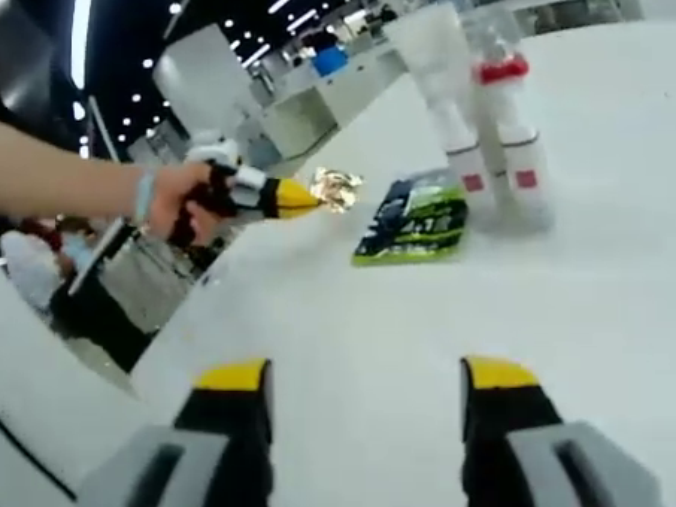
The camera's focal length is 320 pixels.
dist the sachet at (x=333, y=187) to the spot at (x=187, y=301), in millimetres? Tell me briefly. Looks like 342 mm.
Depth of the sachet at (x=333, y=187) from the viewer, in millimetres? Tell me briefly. About 357 mm from the camera.
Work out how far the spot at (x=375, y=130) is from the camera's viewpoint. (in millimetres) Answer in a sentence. Its depth is about 613 mm.
